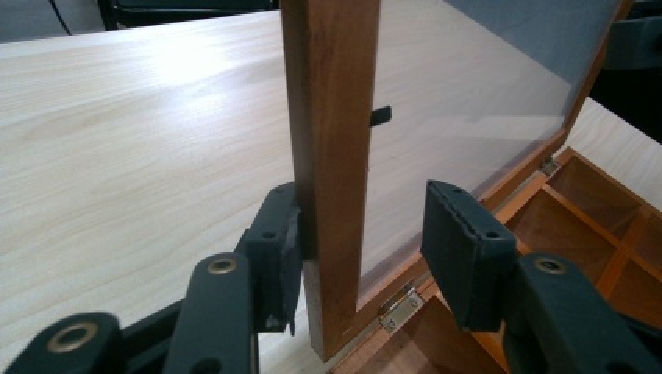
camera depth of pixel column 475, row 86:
13.1 centimeters
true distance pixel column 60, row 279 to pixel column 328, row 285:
16.6 centimeters
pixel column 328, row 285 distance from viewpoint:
9.5 centimeters
